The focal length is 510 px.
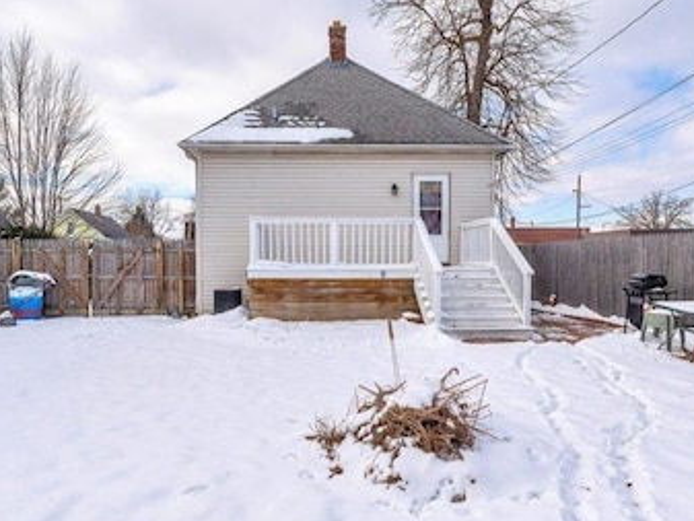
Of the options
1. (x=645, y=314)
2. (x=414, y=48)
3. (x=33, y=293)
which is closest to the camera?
(x=645, y=314)

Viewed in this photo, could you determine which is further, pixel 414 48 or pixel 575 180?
pixel 575 180

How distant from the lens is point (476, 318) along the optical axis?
27.9 feet

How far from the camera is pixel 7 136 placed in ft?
69.9

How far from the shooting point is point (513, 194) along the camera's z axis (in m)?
18.1

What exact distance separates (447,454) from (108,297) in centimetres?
1125

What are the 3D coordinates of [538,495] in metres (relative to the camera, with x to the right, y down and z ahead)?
(1.13, 1.40, 3.02)

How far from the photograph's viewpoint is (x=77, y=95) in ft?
72.3

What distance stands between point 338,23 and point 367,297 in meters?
8.19

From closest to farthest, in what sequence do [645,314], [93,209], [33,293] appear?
[645,314] → [33,293] → [93,209]

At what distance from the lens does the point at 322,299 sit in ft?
30.5

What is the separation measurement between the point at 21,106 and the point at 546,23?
20.9m

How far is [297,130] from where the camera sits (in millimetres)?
10948

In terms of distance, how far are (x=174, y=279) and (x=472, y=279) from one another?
291 inches

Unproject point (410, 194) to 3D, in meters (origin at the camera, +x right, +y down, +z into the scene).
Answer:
(1.36, -1.43, 11.18)

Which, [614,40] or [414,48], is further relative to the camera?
[414,48]

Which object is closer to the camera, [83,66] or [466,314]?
[466,314]

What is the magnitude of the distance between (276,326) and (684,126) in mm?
20482

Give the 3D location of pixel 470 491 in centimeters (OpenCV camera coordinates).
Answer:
(74, 140, 305)

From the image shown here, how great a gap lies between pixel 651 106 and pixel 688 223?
104 ft

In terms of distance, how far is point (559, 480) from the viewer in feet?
10.5

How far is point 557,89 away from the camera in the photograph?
16856 mm

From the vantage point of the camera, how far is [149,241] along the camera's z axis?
12669mm
